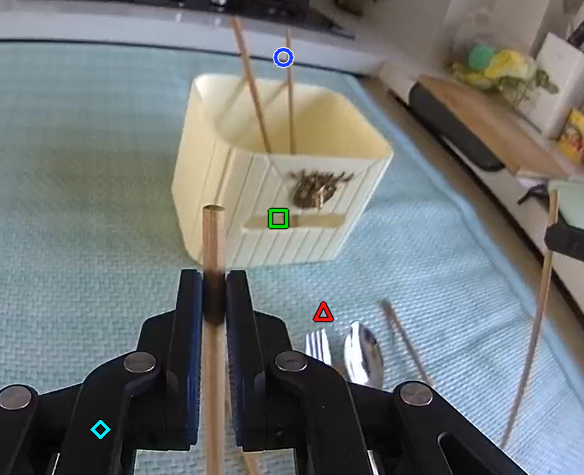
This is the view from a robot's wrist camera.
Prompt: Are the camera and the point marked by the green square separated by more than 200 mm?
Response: Yes.

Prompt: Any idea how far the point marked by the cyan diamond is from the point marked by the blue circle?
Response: Around 787 mm.

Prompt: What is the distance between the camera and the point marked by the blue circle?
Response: Around 742 mm.

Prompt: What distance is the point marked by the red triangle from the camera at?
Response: Around 358 mm.

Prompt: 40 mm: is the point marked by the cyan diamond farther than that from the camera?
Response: Yes.

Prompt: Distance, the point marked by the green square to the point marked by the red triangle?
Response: Around 95 mm.

